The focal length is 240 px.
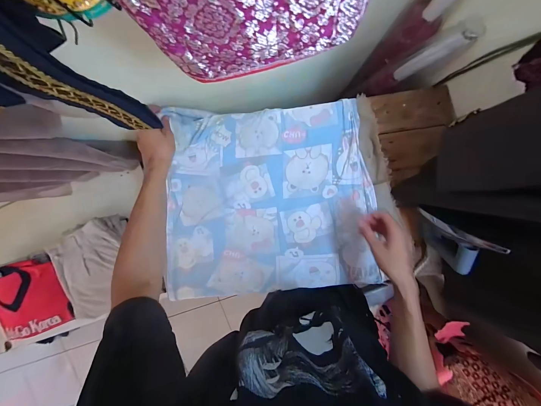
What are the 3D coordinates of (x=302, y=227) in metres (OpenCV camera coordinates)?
(0.084, 0.066, 0.630)

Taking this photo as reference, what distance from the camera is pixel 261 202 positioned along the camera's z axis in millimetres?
636

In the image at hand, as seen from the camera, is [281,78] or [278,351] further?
[281,78]

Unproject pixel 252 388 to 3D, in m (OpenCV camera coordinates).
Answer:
(-0.019, 0.202, 0.260)

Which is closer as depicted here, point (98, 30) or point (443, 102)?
point (98, 30)

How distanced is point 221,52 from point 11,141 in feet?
1.352

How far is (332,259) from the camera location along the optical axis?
622mm

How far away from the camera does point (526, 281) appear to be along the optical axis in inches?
19.86

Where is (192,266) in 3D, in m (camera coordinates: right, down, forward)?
(-0.218, 0.177, 0.663)

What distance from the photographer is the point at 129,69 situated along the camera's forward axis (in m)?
0.392

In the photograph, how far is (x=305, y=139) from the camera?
60.6cm

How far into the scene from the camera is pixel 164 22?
0.605 feet

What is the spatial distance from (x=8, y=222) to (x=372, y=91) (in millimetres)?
1474

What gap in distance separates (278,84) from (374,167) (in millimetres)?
399

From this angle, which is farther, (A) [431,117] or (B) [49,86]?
(A) [431,117]

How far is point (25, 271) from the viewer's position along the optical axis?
0.726 m

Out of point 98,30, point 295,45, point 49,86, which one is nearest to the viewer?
point 49,86

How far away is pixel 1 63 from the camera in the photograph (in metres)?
0.166

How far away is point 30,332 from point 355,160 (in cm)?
115.5

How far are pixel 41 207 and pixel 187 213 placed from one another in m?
0.840

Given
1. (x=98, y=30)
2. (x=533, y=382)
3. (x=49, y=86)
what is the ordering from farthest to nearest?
(x=533, y=382), (x=98, y=30), (x=49, y=86)

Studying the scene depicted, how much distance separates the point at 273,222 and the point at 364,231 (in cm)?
23.3

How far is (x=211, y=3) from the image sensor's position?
17.8 cm
